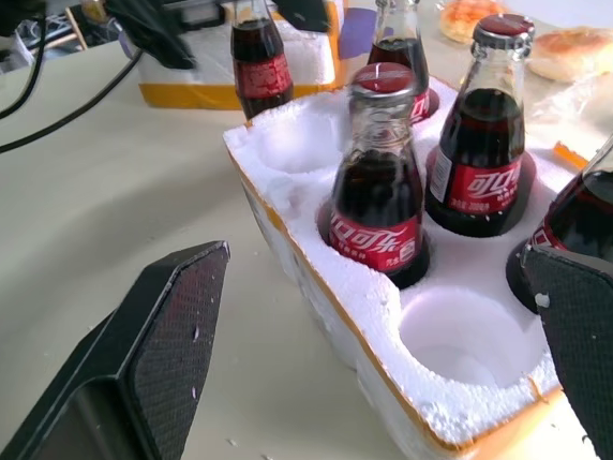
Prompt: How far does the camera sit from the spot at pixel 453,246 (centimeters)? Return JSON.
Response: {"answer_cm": 24.7}

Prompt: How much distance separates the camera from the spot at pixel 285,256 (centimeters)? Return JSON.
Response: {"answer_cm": 28.7}

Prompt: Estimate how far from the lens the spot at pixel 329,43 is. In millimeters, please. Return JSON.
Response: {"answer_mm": 475}

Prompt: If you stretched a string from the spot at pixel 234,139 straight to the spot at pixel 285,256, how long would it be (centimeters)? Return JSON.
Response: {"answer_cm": 9.3}

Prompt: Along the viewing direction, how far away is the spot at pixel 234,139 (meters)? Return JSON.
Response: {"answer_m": 0.307}

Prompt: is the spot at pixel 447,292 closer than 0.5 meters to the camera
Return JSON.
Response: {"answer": true}

